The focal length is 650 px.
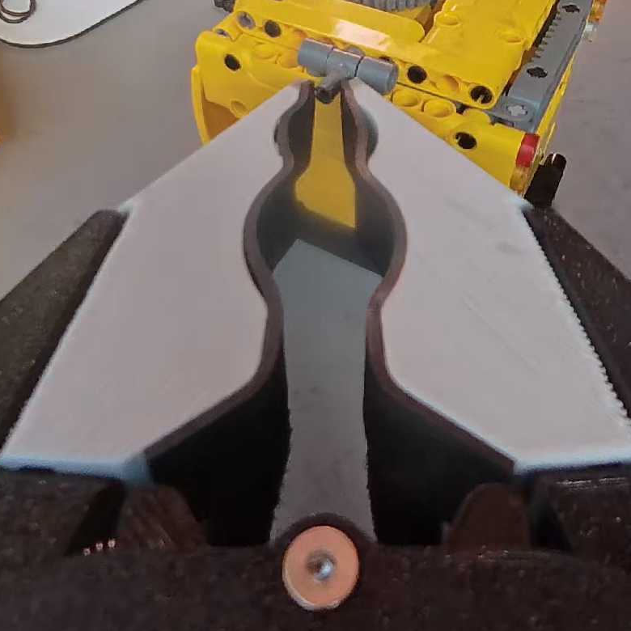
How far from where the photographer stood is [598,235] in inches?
9.51

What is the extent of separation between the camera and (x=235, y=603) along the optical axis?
0.06 m

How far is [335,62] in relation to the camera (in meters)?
0.15

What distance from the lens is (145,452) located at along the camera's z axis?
7.0cm

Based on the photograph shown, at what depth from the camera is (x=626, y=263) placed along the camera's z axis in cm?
23.5

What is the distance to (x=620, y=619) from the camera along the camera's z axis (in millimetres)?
56

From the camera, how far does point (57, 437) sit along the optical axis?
2.83 inches
